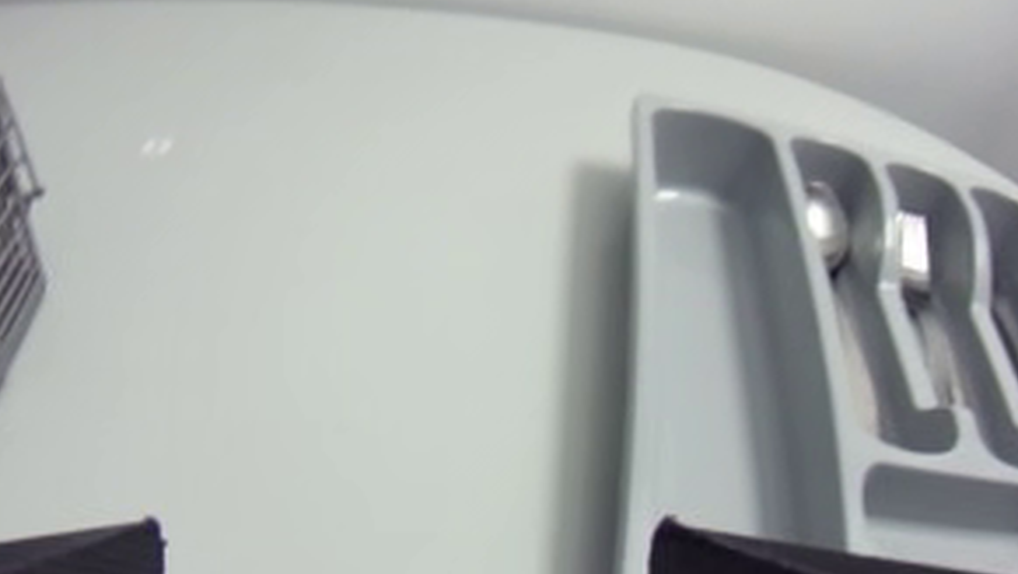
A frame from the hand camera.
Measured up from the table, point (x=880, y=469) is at 4.2 centimetres.
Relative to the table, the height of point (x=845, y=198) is 3.0 centimetres.
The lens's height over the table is 25.6 centimetres.
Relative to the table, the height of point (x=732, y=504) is 0.0 centimetres.
